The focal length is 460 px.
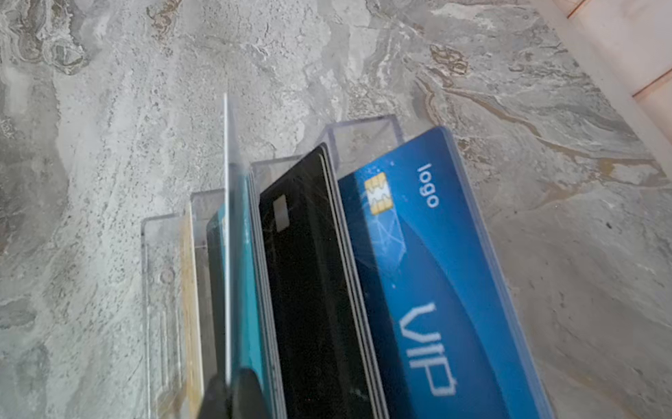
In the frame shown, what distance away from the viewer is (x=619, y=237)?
274mm

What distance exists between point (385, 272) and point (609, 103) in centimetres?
21.8

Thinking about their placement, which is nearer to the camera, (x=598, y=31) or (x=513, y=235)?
(x=513, y=235)

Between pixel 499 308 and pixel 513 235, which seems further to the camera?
pixel 513 235

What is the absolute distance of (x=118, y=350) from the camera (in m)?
0.207

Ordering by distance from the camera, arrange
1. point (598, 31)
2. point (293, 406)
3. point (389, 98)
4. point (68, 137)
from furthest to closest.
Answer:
point (598, 31) → point (389, 98) → point (68, 137) → point (293, 406)

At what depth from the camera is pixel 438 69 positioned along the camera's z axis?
0.950 feet

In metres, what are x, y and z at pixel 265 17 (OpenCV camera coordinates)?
(-0.046, -0.116, 0.281)

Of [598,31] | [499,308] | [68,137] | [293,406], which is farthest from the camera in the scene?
[598,31]

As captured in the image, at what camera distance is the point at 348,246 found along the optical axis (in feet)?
0.470

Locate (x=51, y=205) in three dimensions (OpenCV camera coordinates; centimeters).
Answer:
(-15.0, -0.1, 21.9)

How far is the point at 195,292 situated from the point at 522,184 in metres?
0.179

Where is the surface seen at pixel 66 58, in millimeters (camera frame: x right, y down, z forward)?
(-165, -86, 246)

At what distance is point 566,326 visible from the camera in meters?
0.254

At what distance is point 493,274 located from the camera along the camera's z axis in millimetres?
132

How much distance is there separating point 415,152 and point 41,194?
193mm

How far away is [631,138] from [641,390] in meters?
0.123

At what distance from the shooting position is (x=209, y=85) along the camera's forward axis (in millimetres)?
258

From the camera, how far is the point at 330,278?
0.147m

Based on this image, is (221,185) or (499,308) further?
(221,185)

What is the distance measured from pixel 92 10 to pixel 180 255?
0.544ft

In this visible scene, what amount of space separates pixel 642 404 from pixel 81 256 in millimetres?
261

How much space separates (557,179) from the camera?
0.279 m
